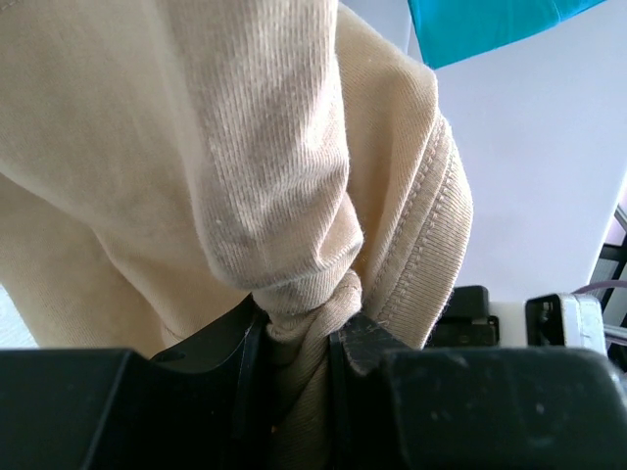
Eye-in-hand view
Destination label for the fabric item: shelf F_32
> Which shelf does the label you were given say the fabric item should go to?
Shelf F_32
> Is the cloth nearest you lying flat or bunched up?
Bunched up
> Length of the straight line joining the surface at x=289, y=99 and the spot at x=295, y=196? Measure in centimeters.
2.1
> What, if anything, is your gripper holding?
I'm holding a piece of beige fabric with a stitched seam.
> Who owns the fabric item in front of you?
I can't tell who owns it from the photo.
